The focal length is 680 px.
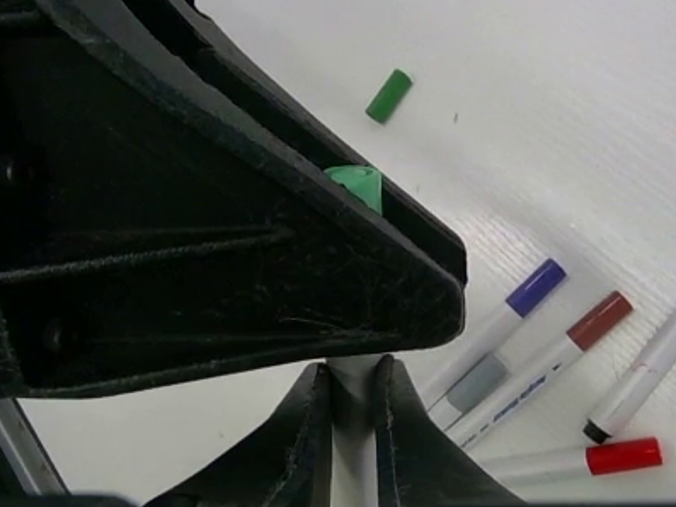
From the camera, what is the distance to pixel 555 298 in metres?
0.313

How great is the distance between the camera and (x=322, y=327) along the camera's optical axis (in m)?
0.122

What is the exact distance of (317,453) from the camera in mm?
91

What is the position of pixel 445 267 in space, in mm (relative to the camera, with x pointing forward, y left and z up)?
(133, -21, -3)

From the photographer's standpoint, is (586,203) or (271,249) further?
(586,203)

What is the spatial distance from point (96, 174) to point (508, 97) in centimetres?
28.2

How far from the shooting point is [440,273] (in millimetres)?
119

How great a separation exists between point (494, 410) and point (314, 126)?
214 millimetres

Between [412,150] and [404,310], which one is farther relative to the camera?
[412,150]

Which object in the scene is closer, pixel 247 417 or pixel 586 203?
pixel 586 203

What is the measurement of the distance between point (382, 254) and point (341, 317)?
0.014m

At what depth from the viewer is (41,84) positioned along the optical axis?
106mm

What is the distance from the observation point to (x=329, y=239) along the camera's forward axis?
0.380 feet

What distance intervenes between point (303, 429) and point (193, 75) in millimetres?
58

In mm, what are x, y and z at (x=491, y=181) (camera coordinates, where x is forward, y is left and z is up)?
(346, -79, 37)

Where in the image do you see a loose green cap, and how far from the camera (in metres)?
(390, 96), 0.384 metres

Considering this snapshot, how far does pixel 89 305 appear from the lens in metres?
0.123

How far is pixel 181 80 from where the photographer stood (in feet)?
0.349
